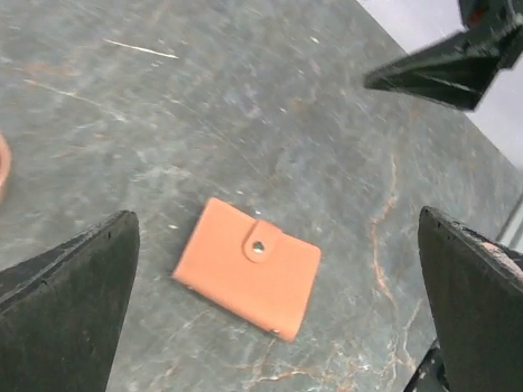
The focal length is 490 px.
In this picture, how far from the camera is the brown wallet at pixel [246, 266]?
37.7 centimeters
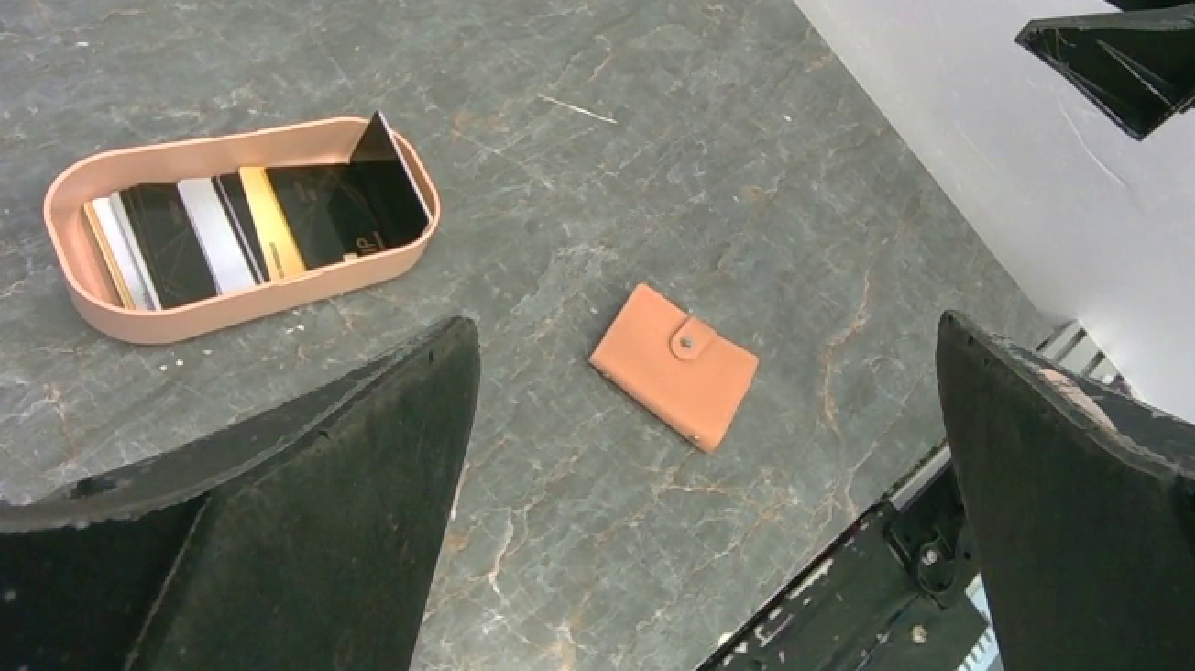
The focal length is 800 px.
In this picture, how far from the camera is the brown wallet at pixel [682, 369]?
54.7 centimeters
